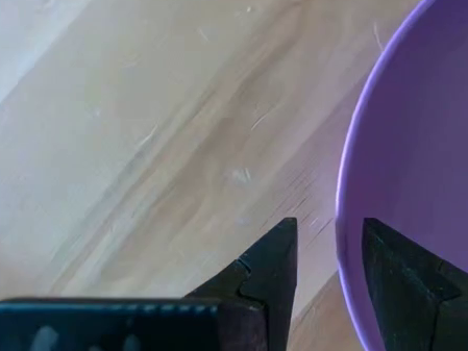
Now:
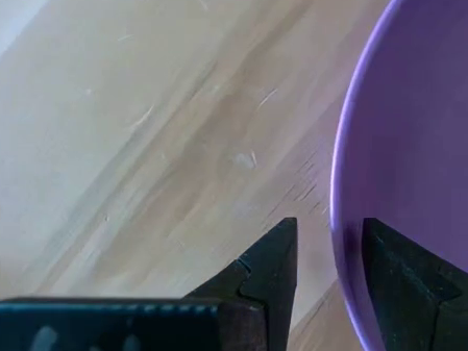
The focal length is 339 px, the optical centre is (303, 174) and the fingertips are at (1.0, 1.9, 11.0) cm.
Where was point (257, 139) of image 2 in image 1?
[251, 157]
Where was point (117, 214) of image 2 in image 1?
[122, 224]
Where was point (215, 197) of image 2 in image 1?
[212, 209]
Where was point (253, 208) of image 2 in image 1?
[248, 219]
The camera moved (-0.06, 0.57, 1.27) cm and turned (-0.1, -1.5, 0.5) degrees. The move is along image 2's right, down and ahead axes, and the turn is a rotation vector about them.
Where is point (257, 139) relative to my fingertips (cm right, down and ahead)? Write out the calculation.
Same point in image 1: (251, 157)
Lens distortion: small
Without the rotation = (251, 157) rotated by (0.1, 1.5, -0.5) degrees = (260, 157)
Shift in y = 157 - 139 = 18 px
Pixels from centre = 157 - 174 = -17 px
Depth = (focal length * move down - pixels from centre * move ahead) / shift = (339 * 0.57 - (-17) * 1.27) / 18 = (193.23 - (-21.59)) / 18 = 214.82 / 18 = 11.9 cm
Right of the camera = (x - centre x) * depth / focal length = (257 - 303) * 11.9 / 339 = -1.6 cm
Down from the camera = (y - centre y) * depth / focal length = (139 - 174) * 11.9 / 339 = -1.2 cm
From the fingertips = (right, down, depth) - fingertips = (-1.6, -1.2, 11.9) - (1.0, 1.9, 11.0) = (-2.6, -3.1, 0.9) cm
If I closed now, would that point be between the fingertips? no
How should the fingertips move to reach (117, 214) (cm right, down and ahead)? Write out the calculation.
Same point in image 1: (122, 224)
Lens distortion: small
Without the rotation = (122, 224) rotated by (0.1, 1.5, -0.5) degrees = (134, 224)
Shift in x = 134 - 117 = 17 px
Pixels from centre = 134 - 303 = -169 px
Depth = (focal length * move right - pixels from centre * move ahead) / shift = (339 * (-0.06) - (-169) * 1.27) / 17 = (-20.34 - (-214.63)) / 17 = 194.29 / 17 = 11.4 cm
Right of the camera = (x - centre x) * depth / focal length = (117 - 303) * 11.4 / 339 = -6.3 cm
Down from the camera = (y - centre y) * depth / focal length = (214 - 174) * 11.4 / 339 = 1.3 cm
From the fingertips = (right, down, depth) - fingertips = (-6.3, 1.3, 11.4) - (1.0, 1.9, 11.0) = (-7.3, -0.6, 0.4) cm
If I closed now, would that point be between the fingertips? no
